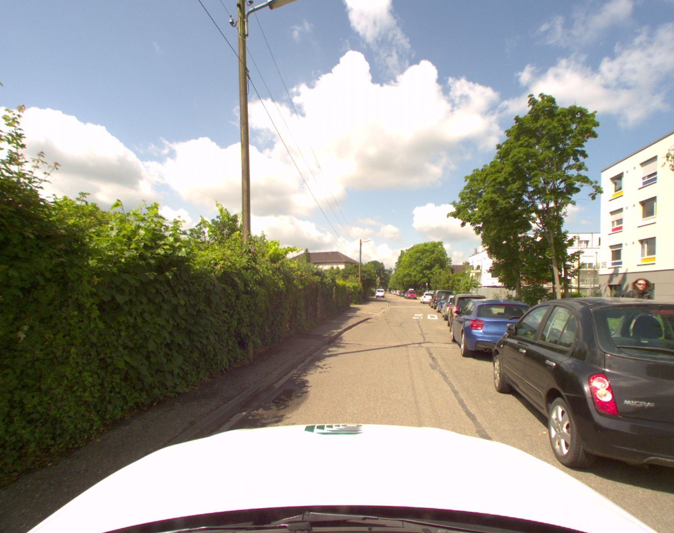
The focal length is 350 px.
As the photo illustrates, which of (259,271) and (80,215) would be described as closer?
(80,215)

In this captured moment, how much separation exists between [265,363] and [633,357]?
19.1 feet

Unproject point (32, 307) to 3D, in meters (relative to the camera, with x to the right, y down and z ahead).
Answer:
(-2.51, 0.33, 2.82)

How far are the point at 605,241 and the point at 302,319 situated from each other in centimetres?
3061

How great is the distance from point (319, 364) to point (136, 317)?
14.0ft

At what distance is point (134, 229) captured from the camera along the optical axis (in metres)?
4.24

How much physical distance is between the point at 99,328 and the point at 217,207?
19.0ft

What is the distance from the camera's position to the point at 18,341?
9.06ft

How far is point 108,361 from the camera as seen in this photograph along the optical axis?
375 cm

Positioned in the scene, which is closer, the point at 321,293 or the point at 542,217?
the point at 321,293

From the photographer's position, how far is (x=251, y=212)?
7.50 meters

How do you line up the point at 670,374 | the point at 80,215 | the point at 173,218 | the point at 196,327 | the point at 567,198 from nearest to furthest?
the point at 670,374 < the point at 80,215 < the point at 173,218 < the point at 196,327 < the point at 567,198

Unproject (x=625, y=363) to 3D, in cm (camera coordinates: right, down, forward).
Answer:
(235, 79, 290)

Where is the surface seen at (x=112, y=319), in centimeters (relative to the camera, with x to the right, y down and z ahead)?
(-248, 58, 377)

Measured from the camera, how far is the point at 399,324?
1722cm

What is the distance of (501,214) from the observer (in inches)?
916

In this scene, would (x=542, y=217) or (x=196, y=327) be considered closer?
(x=196, y=327)

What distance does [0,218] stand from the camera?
8.38 feet

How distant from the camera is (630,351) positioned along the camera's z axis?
306 cm

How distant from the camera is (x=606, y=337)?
311cm

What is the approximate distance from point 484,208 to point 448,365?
19209mm

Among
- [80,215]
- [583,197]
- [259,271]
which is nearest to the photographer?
[80,215]

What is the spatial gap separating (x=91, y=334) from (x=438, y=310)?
85.5ft
